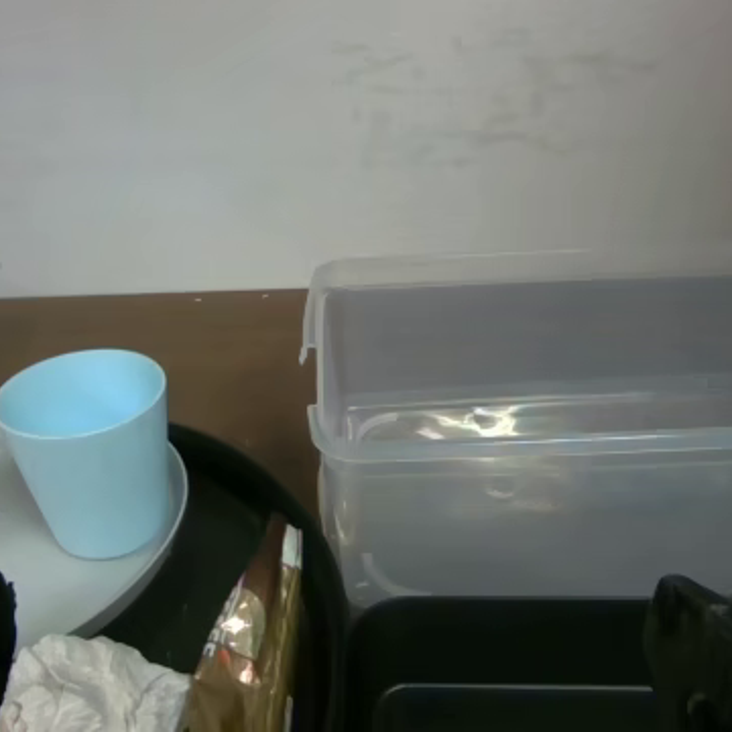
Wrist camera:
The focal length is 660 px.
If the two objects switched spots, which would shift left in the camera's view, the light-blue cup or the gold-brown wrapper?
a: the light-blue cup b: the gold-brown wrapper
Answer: b
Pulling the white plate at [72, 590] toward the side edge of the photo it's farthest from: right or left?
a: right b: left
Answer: a
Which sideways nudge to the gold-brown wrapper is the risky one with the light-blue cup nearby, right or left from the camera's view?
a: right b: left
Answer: b
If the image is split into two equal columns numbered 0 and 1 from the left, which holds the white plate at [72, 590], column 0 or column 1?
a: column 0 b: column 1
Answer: a
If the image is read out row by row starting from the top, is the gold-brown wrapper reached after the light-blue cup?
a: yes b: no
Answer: a
